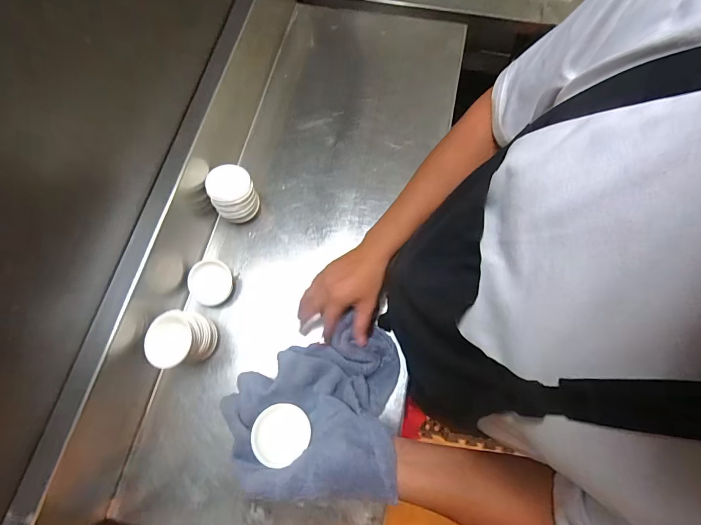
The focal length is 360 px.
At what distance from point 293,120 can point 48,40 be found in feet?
1.381

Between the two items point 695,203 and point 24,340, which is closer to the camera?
point 695,203

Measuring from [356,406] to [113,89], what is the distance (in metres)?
0.741

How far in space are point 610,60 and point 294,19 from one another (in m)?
0.795

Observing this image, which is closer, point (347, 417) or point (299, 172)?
point (347, 417)

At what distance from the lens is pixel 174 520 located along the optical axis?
54.2 centimetres

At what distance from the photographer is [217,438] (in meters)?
0.579

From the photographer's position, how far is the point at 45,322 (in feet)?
2.251

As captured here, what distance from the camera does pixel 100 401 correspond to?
0.643 meters

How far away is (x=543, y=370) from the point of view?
0.809 feet

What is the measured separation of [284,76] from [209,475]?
792 mm

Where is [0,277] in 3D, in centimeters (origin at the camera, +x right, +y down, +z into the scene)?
(-62.8, 2.5, 64.3)

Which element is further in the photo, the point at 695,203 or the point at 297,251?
the point at 297,251

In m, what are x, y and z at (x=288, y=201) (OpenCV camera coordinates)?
(-0.120, -0.120, 0.692)

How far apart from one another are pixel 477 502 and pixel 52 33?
2.964 feet

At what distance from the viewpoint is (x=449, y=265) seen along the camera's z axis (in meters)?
0.352

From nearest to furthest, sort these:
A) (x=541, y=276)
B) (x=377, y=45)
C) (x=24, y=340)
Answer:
1. (x=541, y=276)
2. (x=24, y=340)
3. (x=377, y=45)

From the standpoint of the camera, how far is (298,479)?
0.413 metres

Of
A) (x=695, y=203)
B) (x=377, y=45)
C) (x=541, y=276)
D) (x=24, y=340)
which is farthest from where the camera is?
(x=377, y=45)

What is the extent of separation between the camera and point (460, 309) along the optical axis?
331 mm

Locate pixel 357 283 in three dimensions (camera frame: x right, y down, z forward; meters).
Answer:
(0.010, 0.029, 0.518)

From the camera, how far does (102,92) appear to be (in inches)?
27.15

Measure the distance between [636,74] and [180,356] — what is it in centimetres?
57.3
